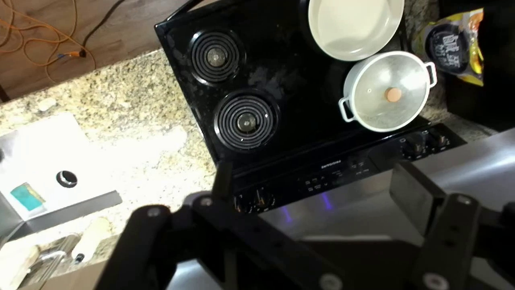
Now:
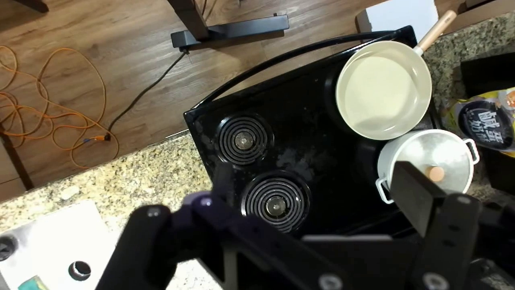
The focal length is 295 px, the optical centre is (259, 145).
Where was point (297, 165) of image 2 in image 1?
[267, 84]
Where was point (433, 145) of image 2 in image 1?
[395, 67]
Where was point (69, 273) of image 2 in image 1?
[57, 180]
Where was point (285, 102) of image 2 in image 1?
[257, 18]
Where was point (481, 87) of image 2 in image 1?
[450, 9]
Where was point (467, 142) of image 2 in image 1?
[428, 66]
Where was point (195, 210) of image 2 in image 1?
on the gripper
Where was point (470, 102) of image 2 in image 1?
[438, 25]
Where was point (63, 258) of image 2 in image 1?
[50, 167]
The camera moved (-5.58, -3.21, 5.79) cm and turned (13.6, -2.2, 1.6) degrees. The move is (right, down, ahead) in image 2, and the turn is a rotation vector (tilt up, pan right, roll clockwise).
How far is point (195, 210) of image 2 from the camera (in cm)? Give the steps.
Same point in image 1: it moves with the camera, so can't triangulate
Depth by eye: about 11.0 cm
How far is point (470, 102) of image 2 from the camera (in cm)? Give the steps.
Same point in image 1: (438, 25)
Lens distortion: small
Without the rotation = (438, 25) rotated by (-13.6, 2.2, -1.6) degrees = (439, 94)
Disparity in x = 439 - 470 = -31 px
Pixels from centre = 439 - 259 = 180 px
Depth = (focal length * move right - pixels from centre * move ahead) / disparity = (295 * (-5.58) - 180 * 5.79) / (-31) = (-1646.1 - 1042.2) / (-31) = -2688.3 / (-31) = 86.7 cm
